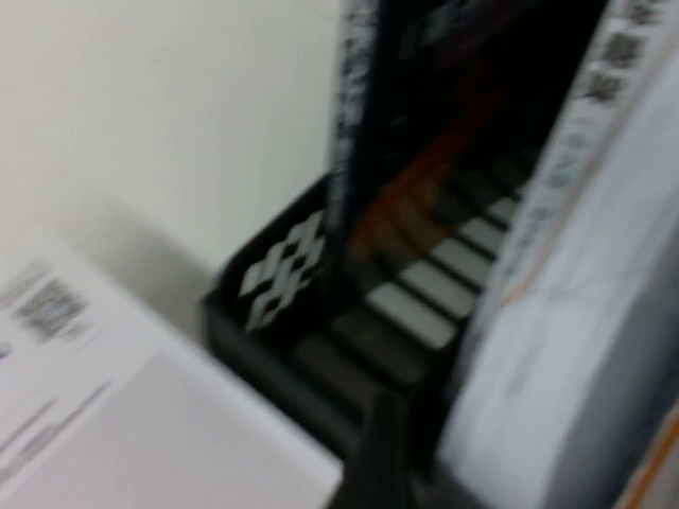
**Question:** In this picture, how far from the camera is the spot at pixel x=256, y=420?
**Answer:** Maybe 242 millimeters.

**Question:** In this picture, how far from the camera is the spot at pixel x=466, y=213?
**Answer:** Maybe 335 millimeters.

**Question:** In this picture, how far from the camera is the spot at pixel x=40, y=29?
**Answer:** Maybe 418 millimeters.

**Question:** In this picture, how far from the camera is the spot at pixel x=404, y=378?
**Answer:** Maybe 298 millimeters.

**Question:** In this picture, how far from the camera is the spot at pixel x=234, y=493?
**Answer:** Maybe 228 millimeters.

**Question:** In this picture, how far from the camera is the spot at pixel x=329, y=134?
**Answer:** Maybe 388 millimeters.

